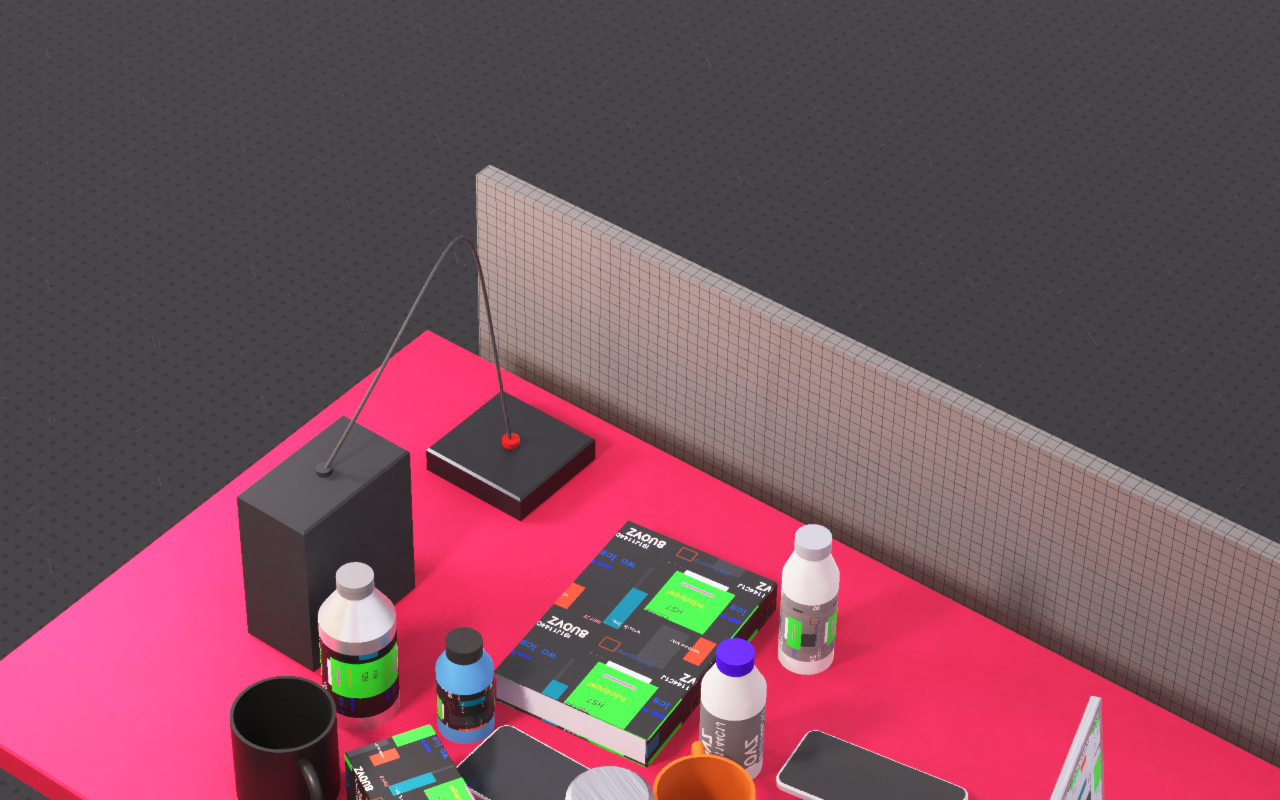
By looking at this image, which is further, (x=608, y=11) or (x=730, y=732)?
(x=608, y=11)

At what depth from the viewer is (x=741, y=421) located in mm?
3048

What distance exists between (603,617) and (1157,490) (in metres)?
0.469

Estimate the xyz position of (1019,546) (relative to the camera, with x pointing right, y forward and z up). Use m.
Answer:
(0.327, 2.904, -0.126)

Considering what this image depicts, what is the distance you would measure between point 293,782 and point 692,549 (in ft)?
1.395

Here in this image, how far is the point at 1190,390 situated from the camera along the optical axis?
4.191 metres

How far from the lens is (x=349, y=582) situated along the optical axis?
8.710ft

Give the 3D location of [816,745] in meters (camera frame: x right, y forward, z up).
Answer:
(0.142, 2.716, -0.278)

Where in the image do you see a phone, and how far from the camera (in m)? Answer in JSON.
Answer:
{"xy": [856, 774], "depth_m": 2.693}

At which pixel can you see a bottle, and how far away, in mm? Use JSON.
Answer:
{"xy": [734, 706], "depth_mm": 2636}

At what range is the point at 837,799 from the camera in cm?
267.2

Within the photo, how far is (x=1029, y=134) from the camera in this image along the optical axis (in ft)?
15.070

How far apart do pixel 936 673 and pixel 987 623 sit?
76mm

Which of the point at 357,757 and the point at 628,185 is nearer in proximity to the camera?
the point at 357,757

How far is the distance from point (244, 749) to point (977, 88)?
231.0cm

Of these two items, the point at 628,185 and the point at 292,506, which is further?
the point at 628,185

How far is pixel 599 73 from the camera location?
4686 mm

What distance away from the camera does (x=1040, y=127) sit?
460.6 cm

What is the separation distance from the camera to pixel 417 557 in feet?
9.474
